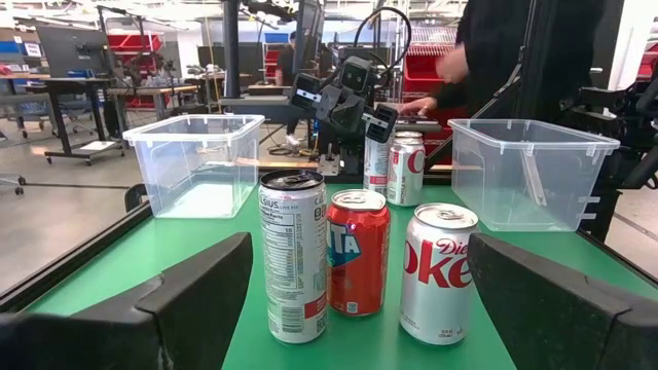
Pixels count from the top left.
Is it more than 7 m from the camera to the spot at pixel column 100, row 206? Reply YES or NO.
NO
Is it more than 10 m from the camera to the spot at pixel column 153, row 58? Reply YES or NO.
NO
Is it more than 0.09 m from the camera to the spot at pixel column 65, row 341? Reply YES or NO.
NO
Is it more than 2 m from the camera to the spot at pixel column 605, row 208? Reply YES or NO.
NO
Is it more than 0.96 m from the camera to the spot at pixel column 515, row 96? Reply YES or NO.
NO
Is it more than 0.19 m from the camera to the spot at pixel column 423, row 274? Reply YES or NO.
YES
